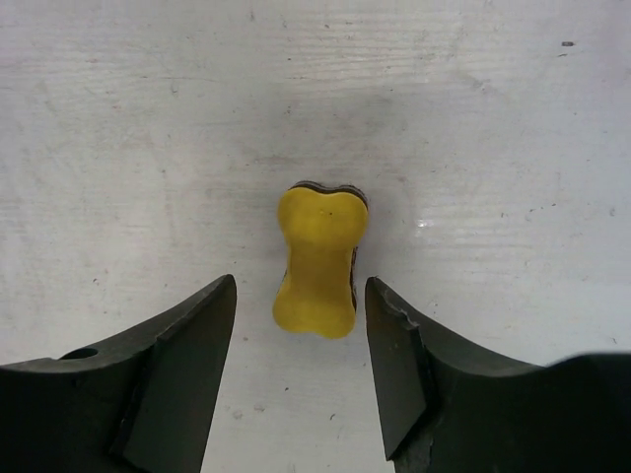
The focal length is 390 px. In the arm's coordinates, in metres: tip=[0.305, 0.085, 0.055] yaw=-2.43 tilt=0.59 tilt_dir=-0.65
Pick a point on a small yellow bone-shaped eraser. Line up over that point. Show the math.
Small yellow bone-shaped eraser: pixel (318, 260)
Going straight down, the gripper lands at: (310, 260)
Offset right in the picture ~ 0.003 m
Offset up in the picture ~ 0.001 m
Picture right, in the arm's axes = (cos(yaw), sin(yaw)) = (cos(-2.43), sin(-2.43)) = (-0.757, -0.653)
Picture up, in the arm's axes = (-sin(yaw), cos(yaw)) = (0.653, -0.757)
Move = offset right * picture right + offset up * picture up = 0.003 * (-0.757, -0.653) + 0.001 * (0.653, -0.757) = (-0.002, -0.003) m
Target = tip + move = (0.305, 0.085) + (-0.002, -0.003) = (0.303, 0.082) m
Length of the move = sqrt((-0.002)**2 + (-0.003)**2) = 0.004 m
Lined up to begin with (within 0.02 m)? 0.004 < 0.02, so yes
